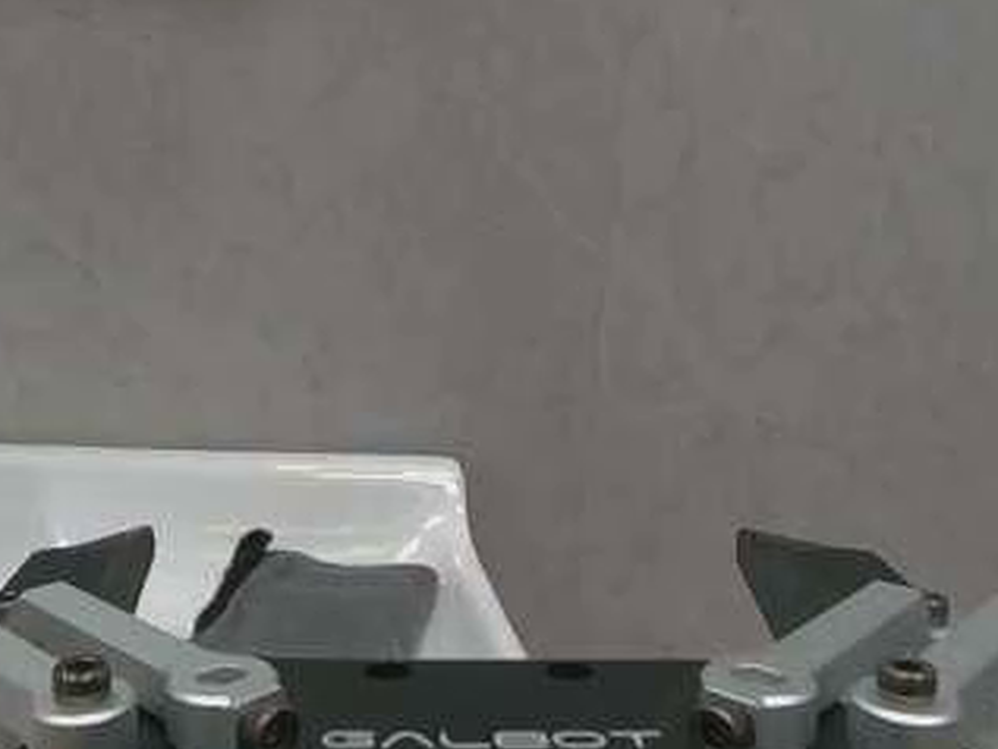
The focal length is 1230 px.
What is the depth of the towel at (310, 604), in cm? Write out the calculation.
True span ≈ 9.7 cm
Edge pixels: (219, 585), (422, 628)
Apparent span = √((422 − 219)² + (628 − 585)²) = 208 px
Distance = focal length × true span ÷ apparent span = 1230 × 9.7 ÷ 208 = 57.4 cm
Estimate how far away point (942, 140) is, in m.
0.716
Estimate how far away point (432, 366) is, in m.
0.693
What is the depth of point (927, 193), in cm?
72.0
